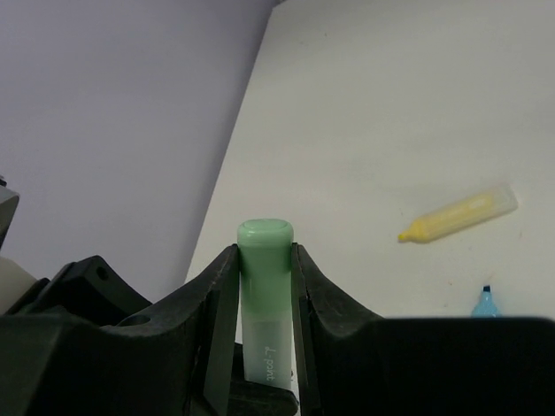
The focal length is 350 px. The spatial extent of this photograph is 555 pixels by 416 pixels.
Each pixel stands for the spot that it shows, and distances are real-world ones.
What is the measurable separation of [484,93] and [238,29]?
0.50 meters

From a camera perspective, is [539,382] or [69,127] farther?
[69,127]

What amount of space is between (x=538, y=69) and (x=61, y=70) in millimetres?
567

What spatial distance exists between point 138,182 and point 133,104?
125mm

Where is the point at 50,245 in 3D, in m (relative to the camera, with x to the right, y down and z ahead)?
(-0.320, 0.053, 0.490)

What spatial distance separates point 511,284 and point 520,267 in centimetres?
1.5

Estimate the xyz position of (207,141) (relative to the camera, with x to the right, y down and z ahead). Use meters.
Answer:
(-0.128, -0.123, 0.644)

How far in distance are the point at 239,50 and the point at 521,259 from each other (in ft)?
1.97

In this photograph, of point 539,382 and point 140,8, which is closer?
point 539,382

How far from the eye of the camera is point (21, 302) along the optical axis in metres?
0.15

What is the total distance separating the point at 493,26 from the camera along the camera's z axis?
342 mm

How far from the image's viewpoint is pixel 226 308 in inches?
4.15

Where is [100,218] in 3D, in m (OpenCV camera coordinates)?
(-0.270, 0.016, 0.531)

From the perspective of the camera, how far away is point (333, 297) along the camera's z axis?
0.297ft

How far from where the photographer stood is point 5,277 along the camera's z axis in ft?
0.50

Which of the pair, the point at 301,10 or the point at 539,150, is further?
the point at 301,10

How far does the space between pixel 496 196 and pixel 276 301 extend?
222 millimetres

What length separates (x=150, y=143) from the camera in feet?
1.89

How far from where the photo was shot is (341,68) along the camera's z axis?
486 mm

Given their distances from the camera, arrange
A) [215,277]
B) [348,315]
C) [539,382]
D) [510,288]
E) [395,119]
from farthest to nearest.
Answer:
1. [395,119]
2. [510,288]
3. [215,277]
4. [348,315]
5. [539,382]

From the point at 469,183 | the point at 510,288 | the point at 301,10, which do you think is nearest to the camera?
the point at 510,288

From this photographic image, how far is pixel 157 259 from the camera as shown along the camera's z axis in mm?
593

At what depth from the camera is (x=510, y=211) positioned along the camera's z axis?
278mm
